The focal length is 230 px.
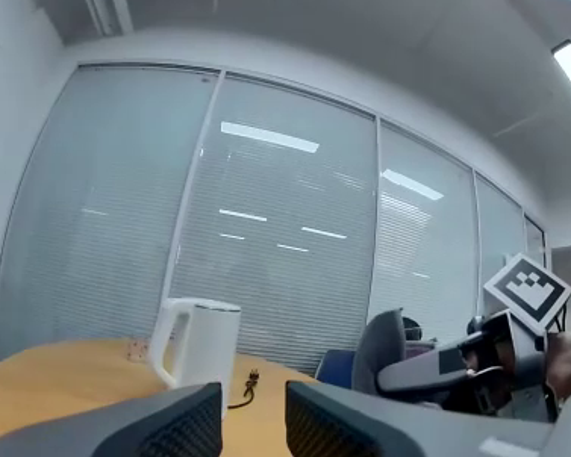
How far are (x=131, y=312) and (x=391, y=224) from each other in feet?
5.055

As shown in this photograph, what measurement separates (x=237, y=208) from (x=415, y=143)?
1.466 meters

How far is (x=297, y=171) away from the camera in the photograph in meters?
1.314

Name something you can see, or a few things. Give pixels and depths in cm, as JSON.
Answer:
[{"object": "kettle", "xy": [197, 339], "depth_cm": 38.5}]

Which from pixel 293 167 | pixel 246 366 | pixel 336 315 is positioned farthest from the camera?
pixel 293 167

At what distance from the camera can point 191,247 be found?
1061 millimetres

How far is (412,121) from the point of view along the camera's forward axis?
5.649ft

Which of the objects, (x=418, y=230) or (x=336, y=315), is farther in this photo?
(x=418, y=230)

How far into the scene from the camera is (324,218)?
1.280 m

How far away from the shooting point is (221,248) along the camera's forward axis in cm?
109.7

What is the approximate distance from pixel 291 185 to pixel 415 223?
872 mm

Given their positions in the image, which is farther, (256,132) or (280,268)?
(256,132)

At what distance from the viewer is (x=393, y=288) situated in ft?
4.208

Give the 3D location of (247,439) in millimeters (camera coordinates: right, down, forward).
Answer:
(-66, 400, 317)

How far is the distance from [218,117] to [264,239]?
2.567 ft

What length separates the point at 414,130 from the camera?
1.675 m

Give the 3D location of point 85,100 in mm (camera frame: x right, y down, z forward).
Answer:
(-1234, -895, 1111)

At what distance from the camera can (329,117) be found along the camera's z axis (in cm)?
149.0
